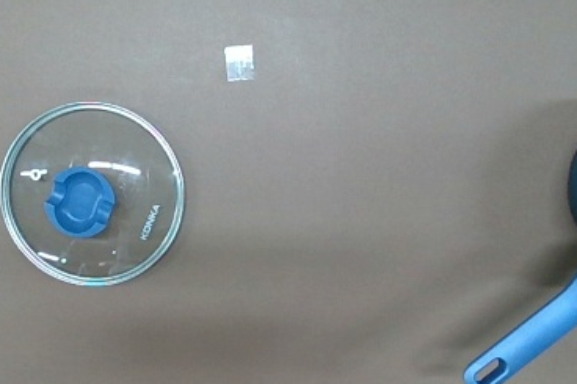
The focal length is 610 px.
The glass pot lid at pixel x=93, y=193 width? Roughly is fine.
169 millimeters
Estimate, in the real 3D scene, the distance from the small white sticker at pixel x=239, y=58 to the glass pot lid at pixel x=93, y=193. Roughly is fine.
177 millimeters
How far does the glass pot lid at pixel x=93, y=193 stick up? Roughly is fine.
47 millimeters
